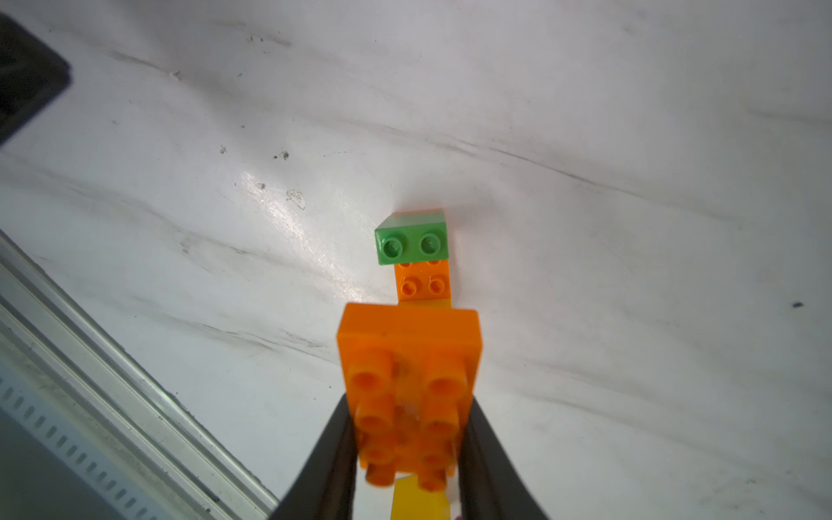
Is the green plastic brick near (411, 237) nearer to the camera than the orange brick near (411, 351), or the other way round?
The orange brick
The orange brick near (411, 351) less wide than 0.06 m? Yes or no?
Yes
